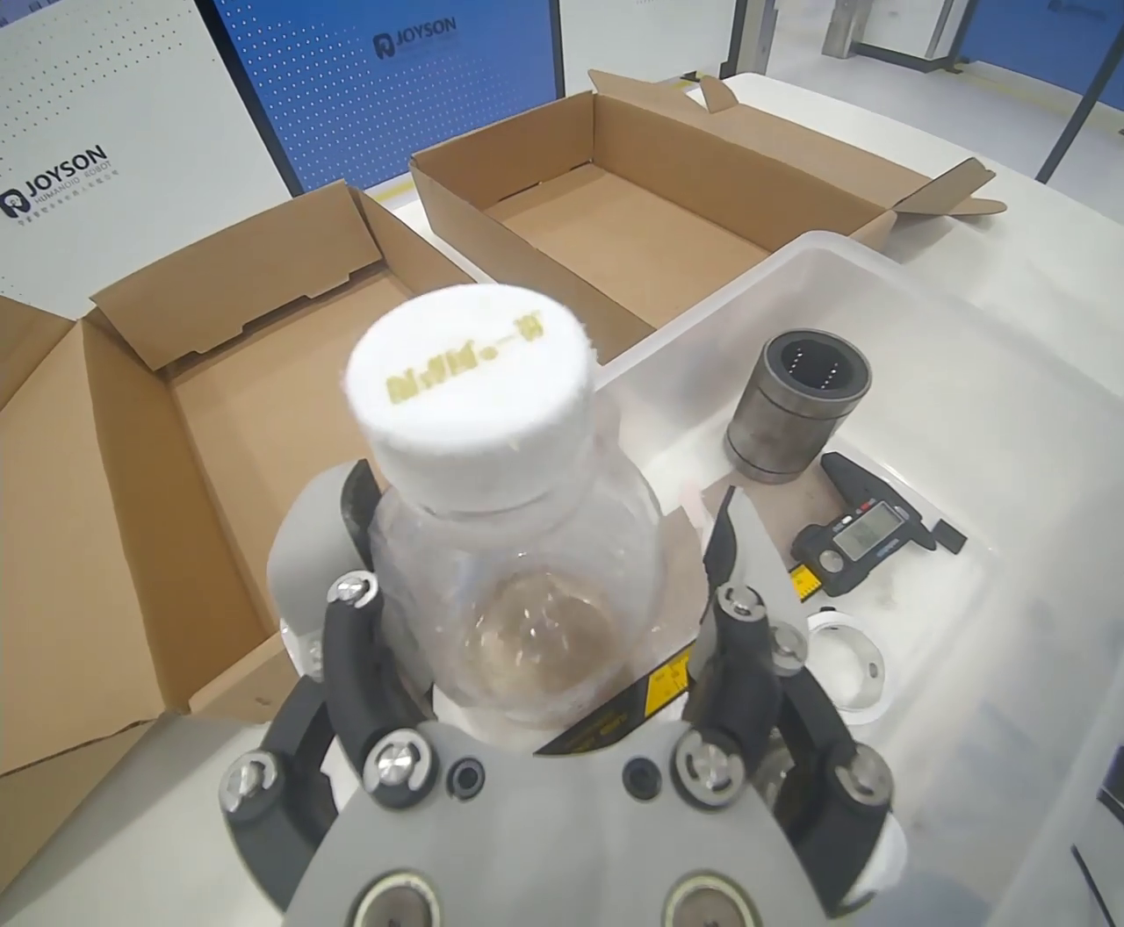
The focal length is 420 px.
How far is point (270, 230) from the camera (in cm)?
30.9
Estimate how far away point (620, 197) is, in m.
0.415
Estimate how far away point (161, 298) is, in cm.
29.0
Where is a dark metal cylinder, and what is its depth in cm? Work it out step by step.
Position in the image: (821, 368)
Opposite edges: (739, 469), (838, 338)
Size in pixels = √((838 − 739)² + (469 − 338)²) = 164 px
Actual size ≈ 8.2 cm
Distance = focal length × actual size / size in pixels = 420 × 8.2 / 164 = 21.0 cm
